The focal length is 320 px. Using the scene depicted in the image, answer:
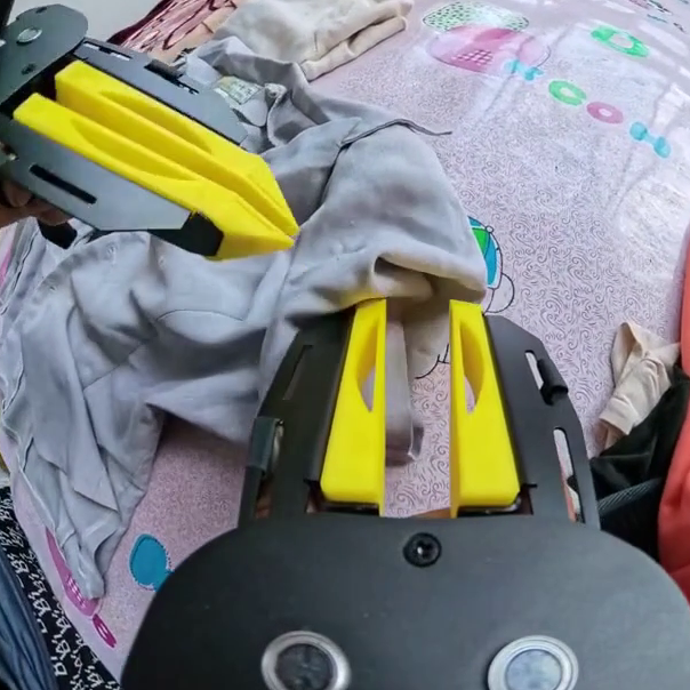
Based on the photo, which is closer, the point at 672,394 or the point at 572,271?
the point at 672,394

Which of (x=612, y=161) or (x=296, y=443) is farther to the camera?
(x=612, y=161)

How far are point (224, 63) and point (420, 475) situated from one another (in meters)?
0.512

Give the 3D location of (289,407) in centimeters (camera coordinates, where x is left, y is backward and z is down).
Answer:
(1.4, -8.3, 1.6)

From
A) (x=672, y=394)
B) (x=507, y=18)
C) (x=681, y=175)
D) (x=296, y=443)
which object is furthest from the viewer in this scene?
(x=507, y=18)

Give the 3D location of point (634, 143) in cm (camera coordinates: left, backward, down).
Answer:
(-27.5, -18.1, -19.2)

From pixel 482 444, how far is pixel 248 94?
1.401 ft

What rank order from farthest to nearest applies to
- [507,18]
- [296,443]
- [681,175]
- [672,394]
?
[507,18]
[681,175]
[672,394]
[296,443]

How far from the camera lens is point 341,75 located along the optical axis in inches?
11.90

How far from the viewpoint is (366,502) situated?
6.4cm

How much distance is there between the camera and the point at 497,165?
8.83 inches

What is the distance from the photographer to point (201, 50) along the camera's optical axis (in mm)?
324

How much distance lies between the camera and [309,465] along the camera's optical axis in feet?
0.228

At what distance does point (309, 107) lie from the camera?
0.758ft

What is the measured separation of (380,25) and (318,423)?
1.601 ft

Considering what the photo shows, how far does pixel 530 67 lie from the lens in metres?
0.233

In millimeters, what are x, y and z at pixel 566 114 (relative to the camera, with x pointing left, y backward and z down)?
(-212, -211, -228)

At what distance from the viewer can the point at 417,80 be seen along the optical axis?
273mm

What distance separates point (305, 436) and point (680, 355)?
0.819ft

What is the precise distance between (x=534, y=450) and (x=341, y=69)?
444 millimetres

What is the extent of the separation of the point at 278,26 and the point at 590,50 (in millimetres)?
427

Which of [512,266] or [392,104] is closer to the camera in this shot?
[512,266]

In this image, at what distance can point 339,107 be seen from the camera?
0.208 meters
